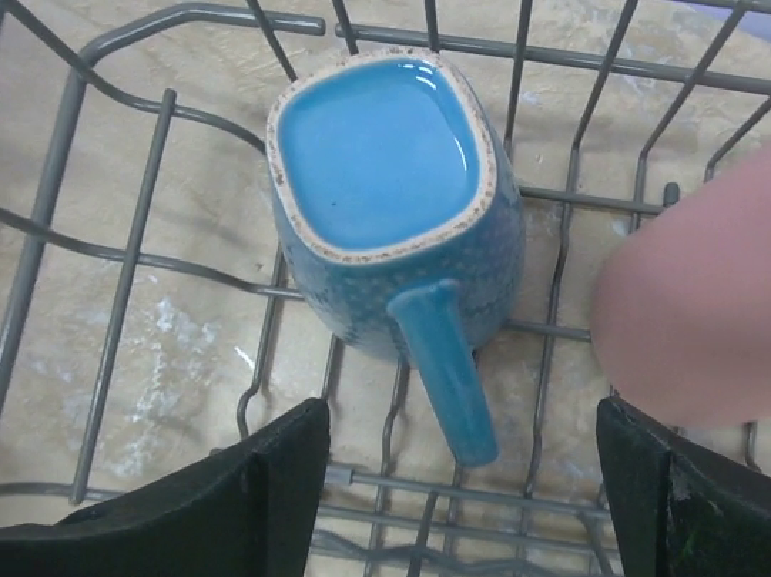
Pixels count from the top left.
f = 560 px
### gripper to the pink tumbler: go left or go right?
right

